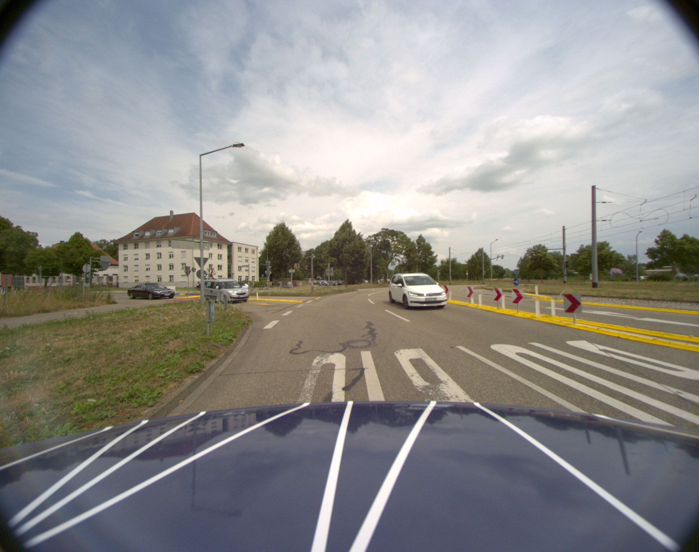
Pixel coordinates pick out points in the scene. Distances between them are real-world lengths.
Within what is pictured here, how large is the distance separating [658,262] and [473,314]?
6844 cm

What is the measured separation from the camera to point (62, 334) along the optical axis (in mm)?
7779

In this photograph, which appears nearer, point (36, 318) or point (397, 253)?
point (36, 318)

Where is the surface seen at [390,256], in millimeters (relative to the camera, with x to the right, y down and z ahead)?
(9163, -5143, 56500)

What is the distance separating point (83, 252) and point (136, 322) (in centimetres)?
5566

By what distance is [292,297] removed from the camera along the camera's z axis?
72.7 feet

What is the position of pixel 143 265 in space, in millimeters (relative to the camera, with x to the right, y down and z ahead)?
(-50049, -3169, 59114)

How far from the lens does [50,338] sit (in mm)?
6974

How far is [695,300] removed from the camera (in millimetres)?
9301

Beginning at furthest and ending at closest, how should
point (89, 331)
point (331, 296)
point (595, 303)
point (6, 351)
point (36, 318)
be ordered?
point (331, 296) > point (36, 318) > point (595, 303) > point (89, 331) > point (6, 351)

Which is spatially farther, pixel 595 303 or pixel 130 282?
pixel 130 282

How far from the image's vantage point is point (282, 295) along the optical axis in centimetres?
2322

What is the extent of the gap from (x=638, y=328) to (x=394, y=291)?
8.11m

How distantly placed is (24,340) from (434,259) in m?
54.1

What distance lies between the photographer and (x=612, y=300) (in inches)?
426

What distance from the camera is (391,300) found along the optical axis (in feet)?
46.5

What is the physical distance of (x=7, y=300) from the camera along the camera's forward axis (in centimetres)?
1341

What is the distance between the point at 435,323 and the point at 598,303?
26.1 ft

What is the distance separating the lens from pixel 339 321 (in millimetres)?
9265

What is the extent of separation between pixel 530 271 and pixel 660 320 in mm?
68782

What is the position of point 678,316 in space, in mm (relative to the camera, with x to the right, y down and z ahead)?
(9848, 1142, 7387)

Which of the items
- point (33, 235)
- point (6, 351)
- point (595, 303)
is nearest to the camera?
point (6, 351)

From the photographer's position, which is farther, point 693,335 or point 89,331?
point 89,331
